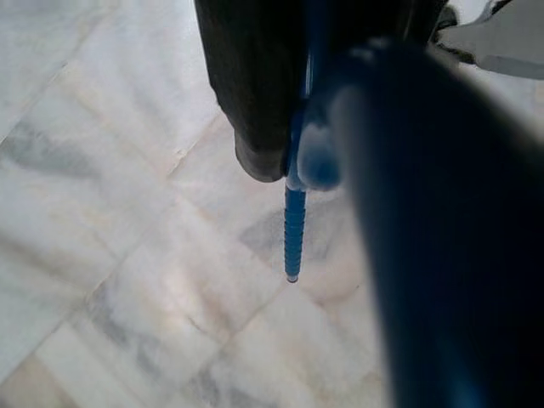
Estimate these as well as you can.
In terms of depth, which comes first from the camera: the spot at [261, 154] or the spot at [76, 280]?
Answer: spot at [261, 154]
Which one is more distant from the lens: the spot at [493, 329] or the spot at [265, 175]?
Answer: spot at [265, 175]
What's the additional depth of the spot at [144, 262] compared with the spot at [407, 181]? Give it in centimetres. Number only.
Answer: 59
